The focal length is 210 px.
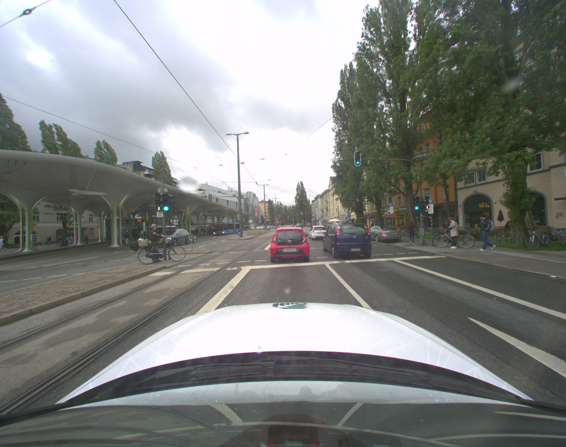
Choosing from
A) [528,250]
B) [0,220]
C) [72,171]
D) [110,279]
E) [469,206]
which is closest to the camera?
[110,279]

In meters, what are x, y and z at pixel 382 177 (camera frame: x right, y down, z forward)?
(11.33, -5.23, 25.10)

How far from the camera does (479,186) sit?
891 inches

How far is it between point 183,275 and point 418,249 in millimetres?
11871

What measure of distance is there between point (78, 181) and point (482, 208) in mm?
40381

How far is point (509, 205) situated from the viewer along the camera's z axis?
38.8ft

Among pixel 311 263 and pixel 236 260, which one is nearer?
pixel 311 263

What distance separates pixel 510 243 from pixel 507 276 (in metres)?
8.11

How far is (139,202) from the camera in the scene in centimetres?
3250

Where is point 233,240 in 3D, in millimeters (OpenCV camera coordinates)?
(-6239, 2060, 24724)

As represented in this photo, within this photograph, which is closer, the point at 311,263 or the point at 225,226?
the point at 311,263

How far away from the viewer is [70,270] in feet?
28.8

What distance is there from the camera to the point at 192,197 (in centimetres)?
3082

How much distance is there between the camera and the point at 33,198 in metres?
22.4

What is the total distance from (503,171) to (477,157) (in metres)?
1.21

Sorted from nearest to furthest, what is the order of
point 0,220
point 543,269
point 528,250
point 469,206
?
1. point 543,269
2. point 528,250
3. point 469,206
4. point 0,220

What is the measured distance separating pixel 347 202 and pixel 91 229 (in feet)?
208

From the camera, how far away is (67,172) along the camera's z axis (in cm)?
1852

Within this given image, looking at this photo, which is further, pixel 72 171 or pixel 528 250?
pixel 72 171

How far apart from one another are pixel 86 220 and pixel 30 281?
6228 centimetres

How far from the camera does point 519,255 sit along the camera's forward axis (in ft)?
28.5

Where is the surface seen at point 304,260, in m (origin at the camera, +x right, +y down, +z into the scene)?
(0.74, 1.61, 9.12)

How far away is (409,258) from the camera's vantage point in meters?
9.23
